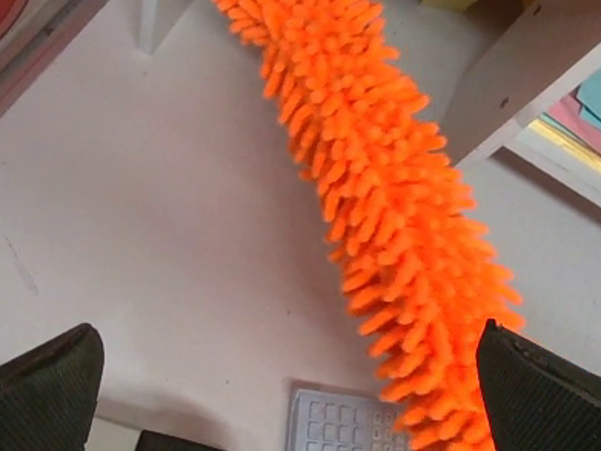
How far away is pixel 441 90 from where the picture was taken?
553mm

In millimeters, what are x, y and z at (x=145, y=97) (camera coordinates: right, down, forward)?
(-117, -96, 460)

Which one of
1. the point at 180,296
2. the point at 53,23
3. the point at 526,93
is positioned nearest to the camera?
the point at 526,93

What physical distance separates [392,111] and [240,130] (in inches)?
6.58

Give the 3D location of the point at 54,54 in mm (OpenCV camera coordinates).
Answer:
(-183, -127, 455)

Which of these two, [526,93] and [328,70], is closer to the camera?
[328,70]

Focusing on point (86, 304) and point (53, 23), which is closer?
point (86, 304)

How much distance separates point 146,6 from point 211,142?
103 millimetres

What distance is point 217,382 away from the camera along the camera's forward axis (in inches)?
15.63

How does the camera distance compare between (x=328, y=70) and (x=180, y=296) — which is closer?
(x=328, y=70)

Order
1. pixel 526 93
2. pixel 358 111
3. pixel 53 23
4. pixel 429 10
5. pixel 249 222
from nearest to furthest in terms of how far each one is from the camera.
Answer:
pixel 358 111, pixel 526 93, pixel 249 222, pixel 53 23, pixel 429 10

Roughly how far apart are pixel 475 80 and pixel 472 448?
327 mm

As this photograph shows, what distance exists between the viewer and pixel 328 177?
329mm

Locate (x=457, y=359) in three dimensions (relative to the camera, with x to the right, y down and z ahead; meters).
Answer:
(0.077, 0.066, 0.294)

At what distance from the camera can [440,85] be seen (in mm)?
554

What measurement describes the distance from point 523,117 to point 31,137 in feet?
1.072

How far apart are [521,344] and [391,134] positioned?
22.2 centimetres

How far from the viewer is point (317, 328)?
43.2 cm

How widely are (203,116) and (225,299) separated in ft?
0.477

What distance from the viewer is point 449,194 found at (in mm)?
332

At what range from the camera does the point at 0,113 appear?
426 millimetres

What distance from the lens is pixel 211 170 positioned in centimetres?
45.4

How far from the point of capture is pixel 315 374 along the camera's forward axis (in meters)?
0.419
